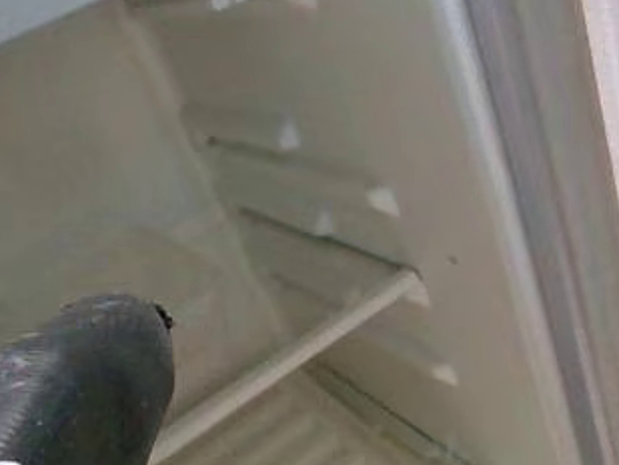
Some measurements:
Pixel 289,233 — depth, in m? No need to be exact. about 0.61 metres
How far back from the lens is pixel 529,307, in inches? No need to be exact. about 16 inches
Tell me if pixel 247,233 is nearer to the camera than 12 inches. no
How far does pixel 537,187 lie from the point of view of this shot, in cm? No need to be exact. about 36 centimetres
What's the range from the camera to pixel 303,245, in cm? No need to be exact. about 60 centimetres
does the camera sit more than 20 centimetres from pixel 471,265 yes
